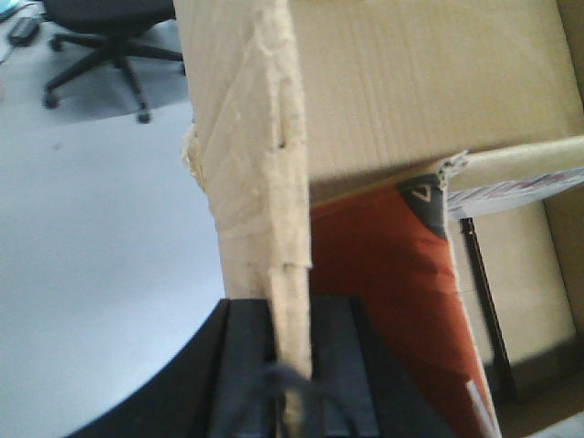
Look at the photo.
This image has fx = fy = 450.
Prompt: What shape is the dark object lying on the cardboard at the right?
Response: Long, thin and straight

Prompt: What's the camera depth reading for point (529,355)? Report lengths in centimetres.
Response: 32.7 centimetres.

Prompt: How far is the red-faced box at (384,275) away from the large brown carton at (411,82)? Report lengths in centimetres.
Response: 16.6 centimetres.

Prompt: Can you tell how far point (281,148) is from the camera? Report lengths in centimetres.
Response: 9.6 centimetres.

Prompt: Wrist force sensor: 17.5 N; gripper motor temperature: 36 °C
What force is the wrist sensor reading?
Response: 17.5 N

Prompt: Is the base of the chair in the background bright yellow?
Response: No, the chair's base is black.

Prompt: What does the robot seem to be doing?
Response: It seems to be reaching its gripper to the edge of a cardboard box, perhaps to move a flap.

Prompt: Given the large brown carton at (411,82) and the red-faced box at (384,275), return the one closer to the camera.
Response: The red-faced box.

